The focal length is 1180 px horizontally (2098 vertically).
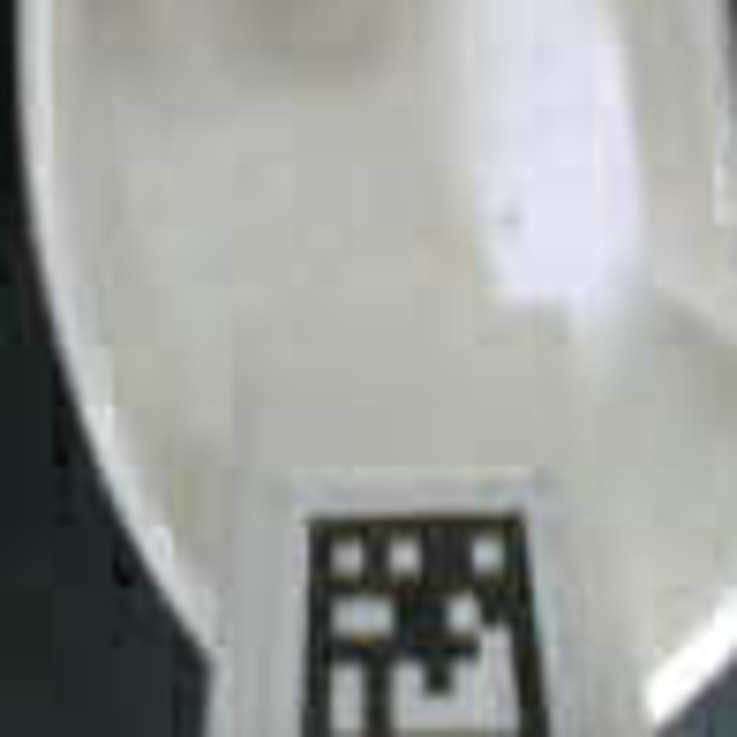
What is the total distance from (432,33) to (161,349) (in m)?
0.044

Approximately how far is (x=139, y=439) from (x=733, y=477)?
0.078 metres

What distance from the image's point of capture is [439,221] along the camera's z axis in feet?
0.526

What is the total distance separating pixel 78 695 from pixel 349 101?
6.5 centimetres

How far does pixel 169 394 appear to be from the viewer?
16.3cm

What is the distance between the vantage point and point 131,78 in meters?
0.158

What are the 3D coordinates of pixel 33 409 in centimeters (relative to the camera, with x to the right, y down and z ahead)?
(-4.7, 0.3, 16.8)

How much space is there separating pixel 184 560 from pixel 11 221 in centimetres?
3.6

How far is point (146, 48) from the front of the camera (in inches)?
6.17

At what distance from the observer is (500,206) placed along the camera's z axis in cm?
16.0

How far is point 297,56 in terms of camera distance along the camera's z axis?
15.6cm

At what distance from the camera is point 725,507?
0.153m

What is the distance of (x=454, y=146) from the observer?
0.158 m

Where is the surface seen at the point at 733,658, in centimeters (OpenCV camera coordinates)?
(5.3, 2.4, 17.3)

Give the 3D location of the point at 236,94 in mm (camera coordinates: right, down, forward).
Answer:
(-18, -21, 157)

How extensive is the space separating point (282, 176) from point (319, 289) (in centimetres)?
1.0

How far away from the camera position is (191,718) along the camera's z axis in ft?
0.579
